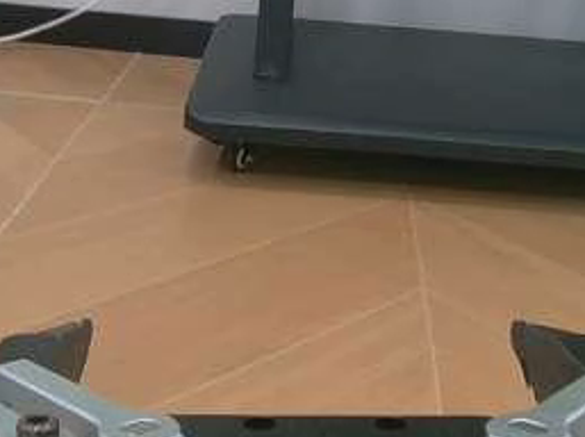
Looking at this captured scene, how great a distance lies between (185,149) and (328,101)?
0.611 feet

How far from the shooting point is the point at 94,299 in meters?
0.749

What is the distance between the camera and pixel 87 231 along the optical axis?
0.854 meters

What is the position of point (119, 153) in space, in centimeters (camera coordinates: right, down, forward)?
(-20.1, -7.6, 102.3)

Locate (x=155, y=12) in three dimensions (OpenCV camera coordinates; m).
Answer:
(-0.212, -0.319, 1.351)

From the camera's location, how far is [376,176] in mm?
1026

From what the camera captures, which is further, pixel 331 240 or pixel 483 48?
pixel 483 48

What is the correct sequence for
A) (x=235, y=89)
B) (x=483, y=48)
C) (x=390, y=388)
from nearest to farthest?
(x=390, y=388), (x=235, y=89), (x=483, y=48)

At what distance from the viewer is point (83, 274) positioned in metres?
0.785

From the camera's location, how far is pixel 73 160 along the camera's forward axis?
0.999m

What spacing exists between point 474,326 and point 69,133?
0.553 metres

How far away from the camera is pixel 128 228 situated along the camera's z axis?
34.10 inches

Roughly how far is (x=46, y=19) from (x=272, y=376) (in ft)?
2.893

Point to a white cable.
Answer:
(92, 3)

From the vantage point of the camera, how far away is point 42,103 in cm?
114.7

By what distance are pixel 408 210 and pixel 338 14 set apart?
1.589ft

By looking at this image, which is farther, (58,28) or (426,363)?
(58,28)

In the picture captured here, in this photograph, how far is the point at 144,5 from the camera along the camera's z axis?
1.347 metres
